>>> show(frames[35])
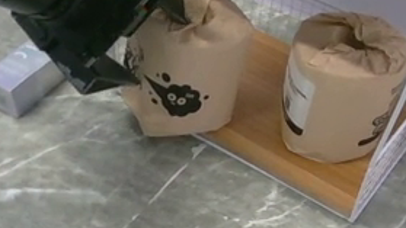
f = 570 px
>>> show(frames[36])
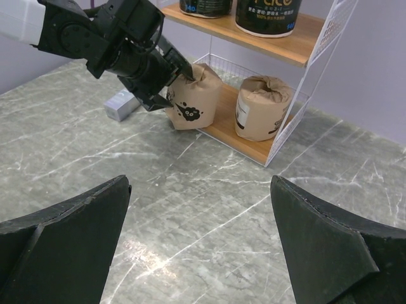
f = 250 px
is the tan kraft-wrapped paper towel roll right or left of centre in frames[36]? right
